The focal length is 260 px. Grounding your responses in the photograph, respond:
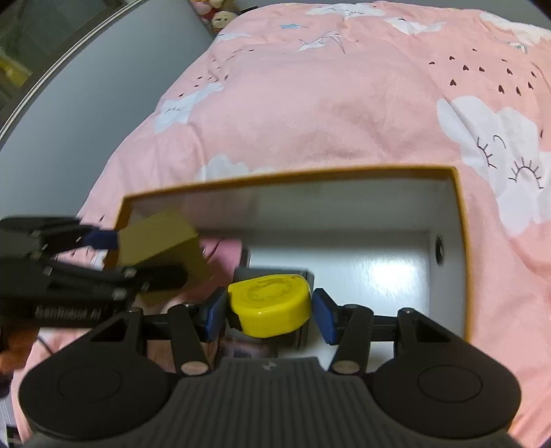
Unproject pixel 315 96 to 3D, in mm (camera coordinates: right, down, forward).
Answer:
(49, -158, 264)

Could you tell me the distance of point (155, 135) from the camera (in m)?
0.408

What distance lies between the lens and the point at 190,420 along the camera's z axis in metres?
0.036

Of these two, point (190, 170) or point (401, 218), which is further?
point (190, 170)

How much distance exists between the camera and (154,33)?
1.044 metres

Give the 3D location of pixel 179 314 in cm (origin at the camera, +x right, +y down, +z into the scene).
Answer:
(-3.5, 3.0, 8.9)

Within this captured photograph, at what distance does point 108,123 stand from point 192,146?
3.606ft

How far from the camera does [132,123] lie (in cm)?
115.3

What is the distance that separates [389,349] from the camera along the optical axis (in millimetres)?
192

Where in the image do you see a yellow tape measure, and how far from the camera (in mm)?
(271, 303), 120 mm

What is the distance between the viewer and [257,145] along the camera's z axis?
0.922 feet

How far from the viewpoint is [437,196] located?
0.496 ft

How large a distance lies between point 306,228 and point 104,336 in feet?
0.685

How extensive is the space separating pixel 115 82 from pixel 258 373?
147.6 cm

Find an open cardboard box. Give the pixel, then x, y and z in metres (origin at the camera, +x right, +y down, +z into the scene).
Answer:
[460,248], at (0.112, 0.009, 0.123)

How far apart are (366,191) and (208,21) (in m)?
1.844

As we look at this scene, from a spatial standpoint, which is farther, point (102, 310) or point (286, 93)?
point (286, 93)

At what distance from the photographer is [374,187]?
0.523ft

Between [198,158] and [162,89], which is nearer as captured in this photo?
[198,158]
